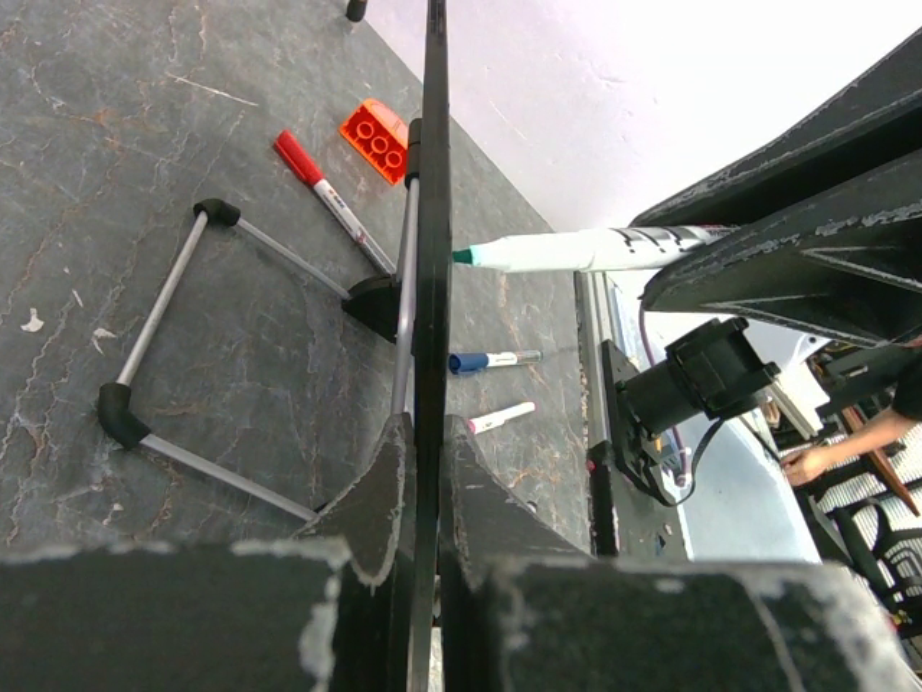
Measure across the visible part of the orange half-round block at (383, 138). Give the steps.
Real span ≈ 4.5 cm
Edge pixels: (364, 158), (401, 120)
Apparent span = √((401 − 364)² + (158 − 120)²) = 53 px
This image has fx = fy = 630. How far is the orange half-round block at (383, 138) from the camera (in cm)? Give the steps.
Depth = focal length × real span ÷ apparent span = 630 × 4.5 ÷ 53 = 53.5 cm
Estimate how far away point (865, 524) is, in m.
2.985
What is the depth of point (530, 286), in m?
0.638
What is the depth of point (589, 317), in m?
0.726
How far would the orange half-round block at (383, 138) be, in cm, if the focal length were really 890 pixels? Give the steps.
Depth = focal length × real span ÷ apparent span = 890 × 4.5 ÷ 53 = 75.6 cm
